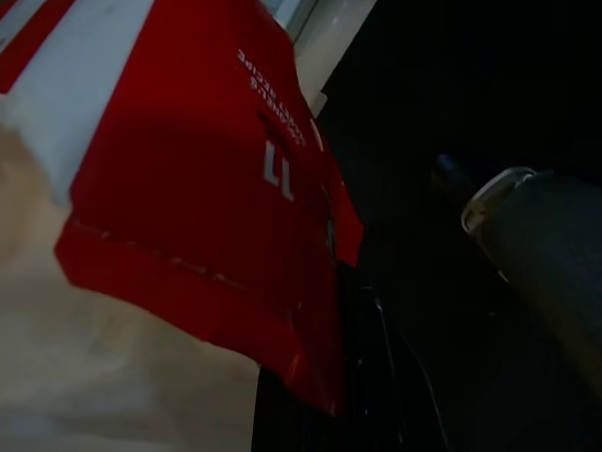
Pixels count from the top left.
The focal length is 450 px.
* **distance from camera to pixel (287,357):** 6 centimeters
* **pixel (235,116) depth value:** 7 centimeters
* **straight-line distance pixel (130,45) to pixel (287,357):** 5 centimeters
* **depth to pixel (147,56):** 7 centimeters
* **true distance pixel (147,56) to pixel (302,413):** 6 centimeters
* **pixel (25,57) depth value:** 7 centimeters
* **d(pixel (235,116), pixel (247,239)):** 2 centimeters
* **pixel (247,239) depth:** 6 centimeters
